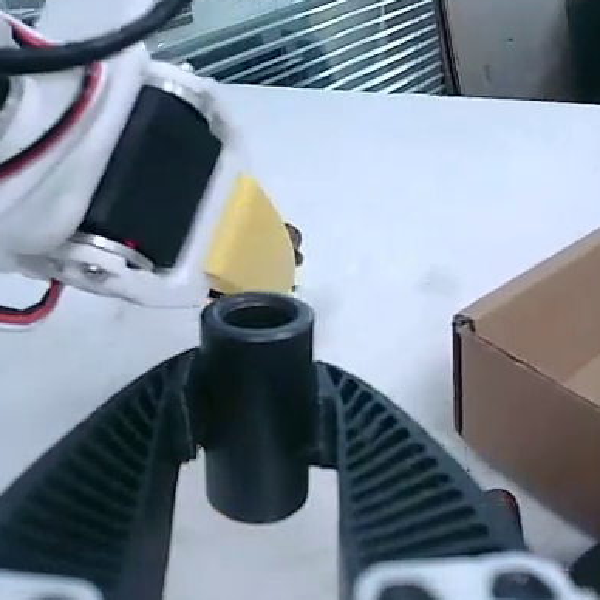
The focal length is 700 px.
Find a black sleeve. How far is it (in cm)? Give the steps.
Location: (255, 421)
Endpoints: (254, 293), (254, 523)
Span in pixels = 523 - 293 = 230 px
Real span ≈ 4.3 cm
Depth = focal length * real span / span in pixels = 700 * 4.3 / 230 = 13.1 cm
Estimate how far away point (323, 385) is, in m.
0.125
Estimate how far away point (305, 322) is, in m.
0.123
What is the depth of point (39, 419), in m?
0.244
